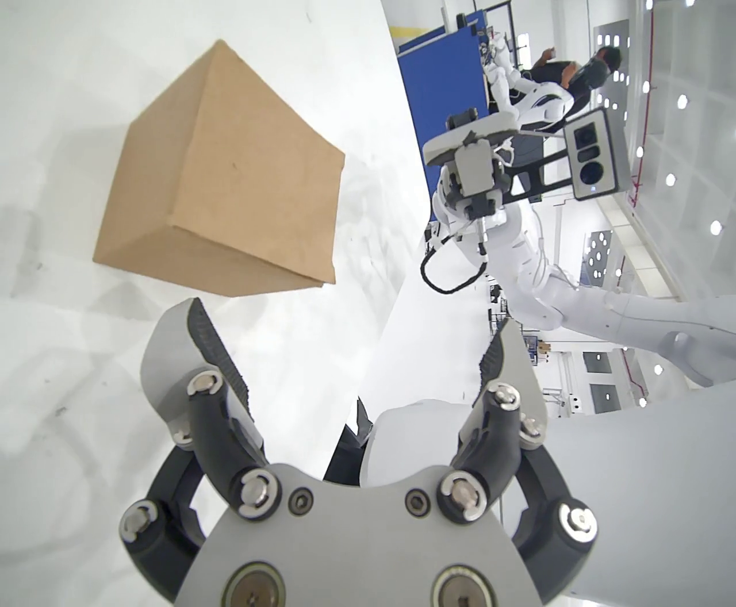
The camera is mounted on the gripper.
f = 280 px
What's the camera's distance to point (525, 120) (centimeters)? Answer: It's about 182.9 centimeters away.
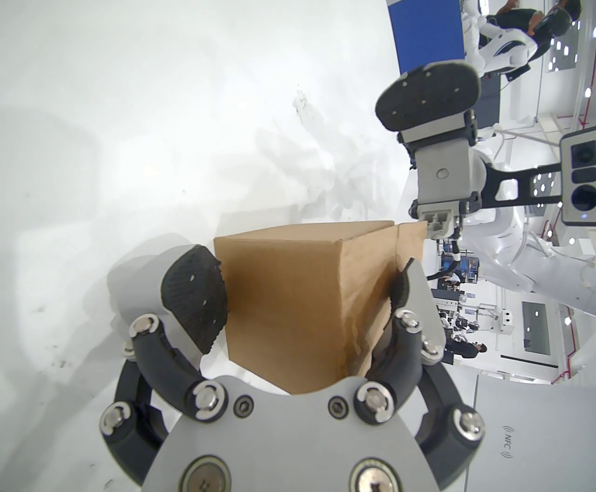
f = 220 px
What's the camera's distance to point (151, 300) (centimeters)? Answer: It's about 9.5 centimeters away.
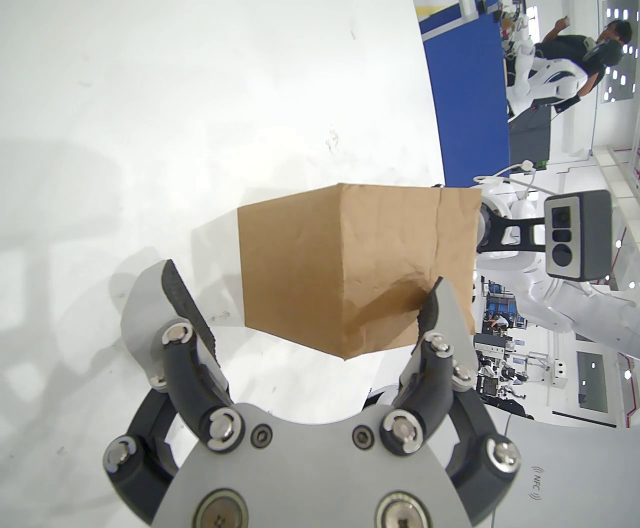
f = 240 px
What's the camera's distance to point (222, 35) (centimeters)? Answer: It's about 13.9 centimeters away.
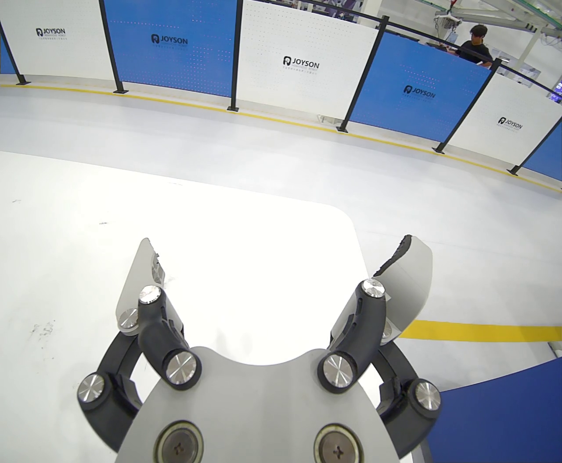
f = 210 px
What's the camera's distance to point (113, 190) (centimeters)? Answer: It's about 38.9 centimeters away.
